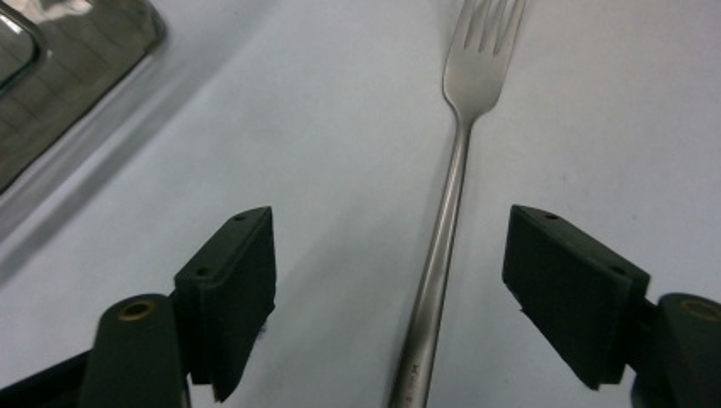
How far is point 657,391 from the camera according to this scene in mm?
59

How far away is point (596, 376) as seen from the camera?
70 mm

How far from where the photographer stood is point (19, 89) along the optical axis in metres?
0.114

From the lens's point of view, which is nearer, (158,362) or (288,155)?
(158,362)

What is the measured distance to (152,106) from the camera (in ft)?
0.475

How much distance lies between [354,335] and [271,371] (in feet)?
0.105

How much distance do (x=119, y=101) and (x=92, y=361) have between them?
0.417 feet

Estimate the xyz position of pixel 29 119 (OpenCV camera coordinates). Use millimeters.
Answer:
(-112, -29, 124)

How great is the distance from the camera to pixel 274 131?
143 millimetres

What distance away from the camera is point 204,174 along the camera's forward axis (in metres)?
0.141

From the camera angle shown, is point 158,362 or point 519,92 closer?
point 158,362

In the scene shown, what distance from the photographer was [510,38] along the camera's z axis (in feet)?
0.488

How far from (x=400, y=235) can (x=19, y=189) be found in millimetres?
145

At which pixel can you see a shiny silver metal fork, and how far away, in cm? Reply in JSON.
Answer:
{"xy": [451, 211], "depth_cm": 13.9}

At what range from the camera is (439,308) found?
13.3 centimetres

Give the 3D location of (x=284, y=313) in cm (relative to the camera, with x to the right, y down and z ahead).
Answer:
(-2.7, 3.9, 13.3)

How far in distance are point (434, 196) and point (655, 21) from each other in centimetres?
11.8
